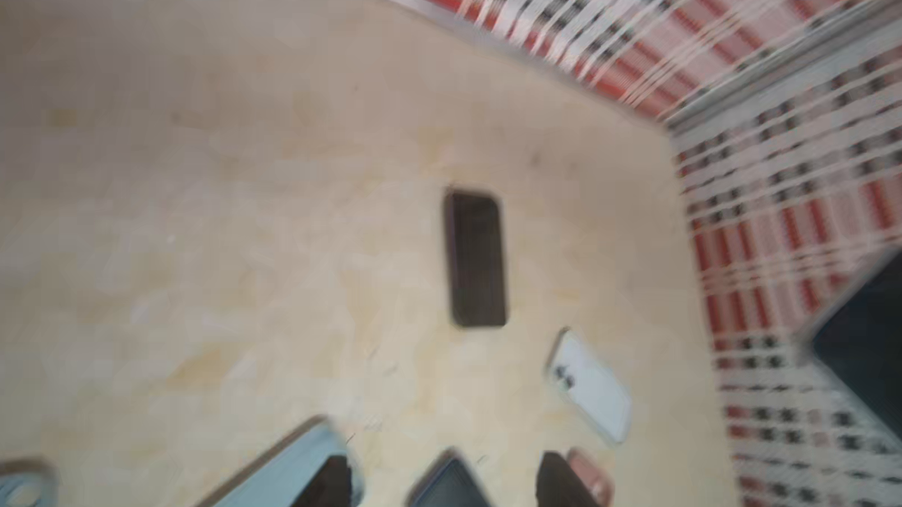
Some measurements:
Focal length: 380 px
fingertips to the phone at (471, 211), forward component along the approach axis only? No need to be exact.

14 in

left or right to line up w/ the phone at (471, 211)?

right

